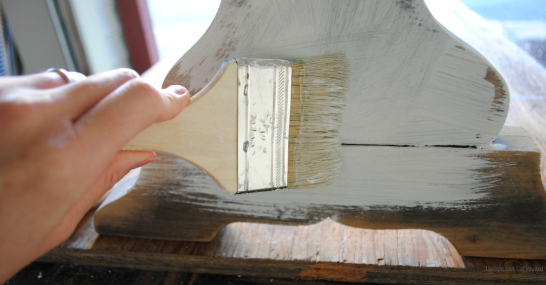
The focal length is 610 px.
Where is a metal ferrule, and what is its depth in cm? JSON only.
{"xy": [263, 124], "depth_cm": 34.4}
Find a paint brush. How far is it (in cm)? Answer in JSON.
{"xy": [260, 124], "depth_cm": 34.4}
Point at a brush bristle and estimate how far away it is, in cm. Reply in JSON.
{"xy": [316, 120], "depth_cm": 35.7}
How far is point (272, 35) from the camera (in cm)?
35.1
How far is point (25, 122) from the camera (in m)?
0.275
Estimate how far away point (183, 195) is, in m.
0.404
